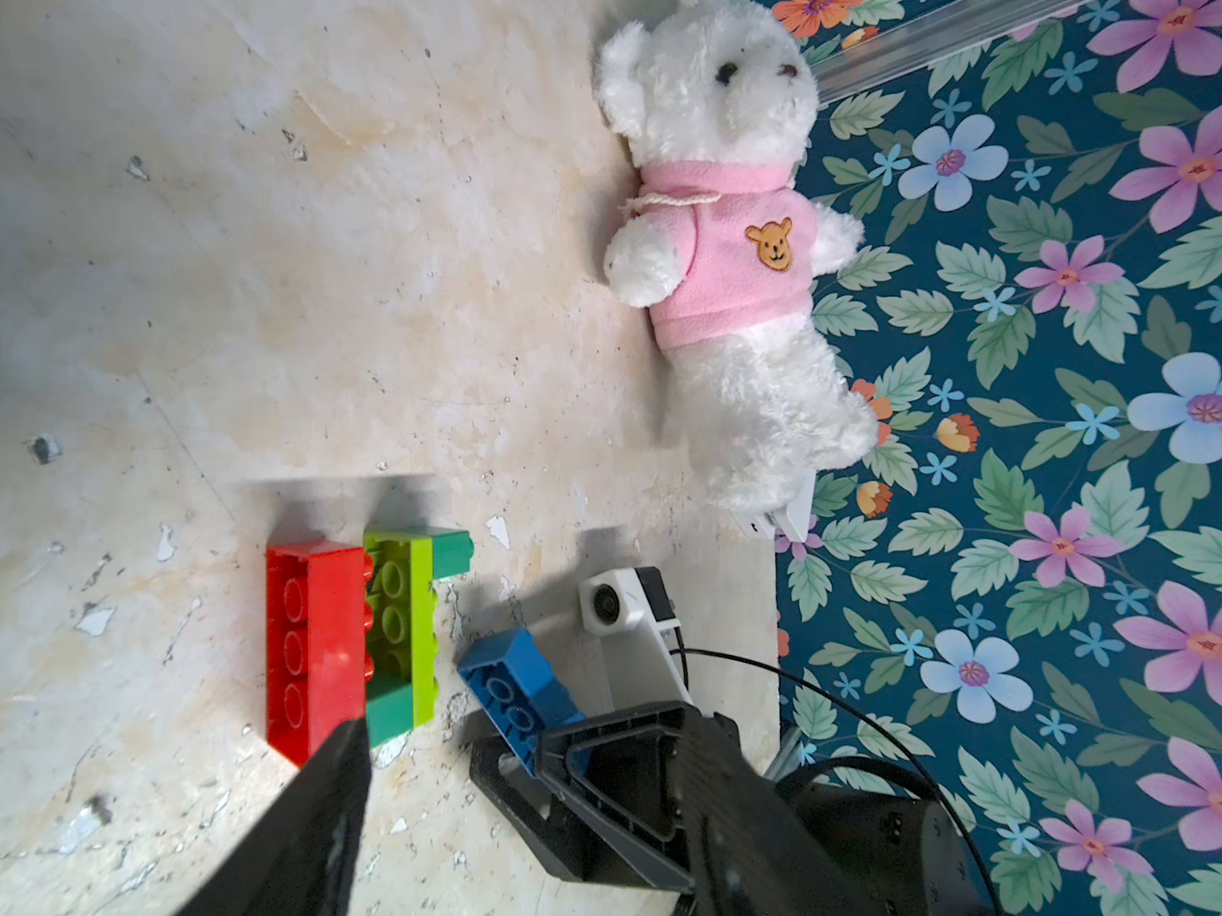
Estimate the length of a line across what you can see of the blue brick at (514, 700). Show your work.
True span ≈ 3.4 cm
Opposite edges: (490, 717), (554, 674)
Apparent span = √((554 - 490)² + (717 - 674)²) = 77 px
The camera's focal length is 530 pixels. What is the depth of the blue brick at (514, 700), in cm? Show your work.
Depth = focal length · true span / apparent span = 530 · 3.4 / 77 = 23.4 cm
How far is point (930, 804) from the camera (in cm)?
21.9
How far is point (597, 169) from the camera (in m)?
0.348
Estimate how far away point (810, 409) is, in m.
0.379
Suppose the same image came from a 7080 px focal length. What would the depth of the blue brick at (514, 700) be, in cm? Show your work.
Depth = focal length · true span / apparent span = 7080 · 3.4 / 77 = 312.6 cm
